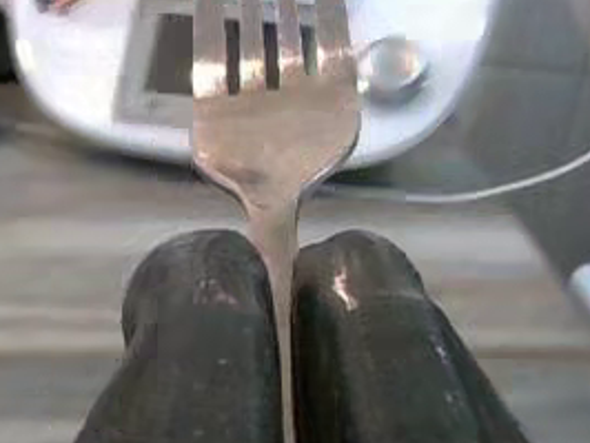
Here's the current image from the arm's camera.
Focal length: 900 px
Q: Distance of the fork at (x=276, y=129) from the lens?
A: 0.124 m
Q: What's the depth of point (x=238, y=390) in this frame?
A: 0.066 m
Q: Calculate the distance from the fork at (x=276, y=129) to point (x=60, y=297).
A: 0.268 m
Q: does point (x=553, y=60) sit further than 0.5 m away from the lens
Yes or no?
A: yes
Q: Is it point (x=287, y=328) or point (x=60, y=297) that's closer to the camera?
A: point (x=287, y=328)
Q: What's the length of the vector from point (x=127, y=390) to point (x=289, y=32)?
A: 0.081 m
Q: What's the depth to point (x=289, y=32)?
A: 0.137 m
Q: I want to know how far point (x=331, y=140) is from the camera.
A: 0.121 m
